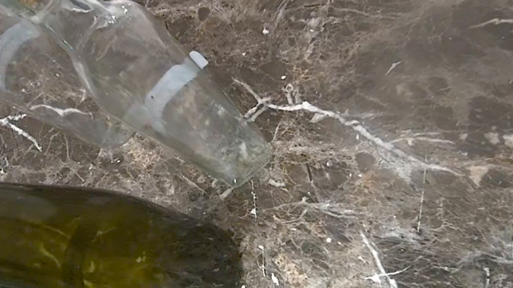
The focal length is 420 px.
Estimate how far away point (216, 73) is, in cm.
44.3
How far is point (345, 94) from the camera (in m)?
0.379
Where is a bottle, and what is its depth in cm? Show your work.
Location: (146, 81)
Edge pixels: (86, 86), (148, 13)
Apparent size = √((148 − 86)² + (86 − 13)²) = 96 px
Actual size ≈ 5.1 cm
Distance = focal length × actual size / apparent size = 420 × 5.1 / 96 = 22.3 cm
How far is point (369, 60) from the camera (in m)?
0.379
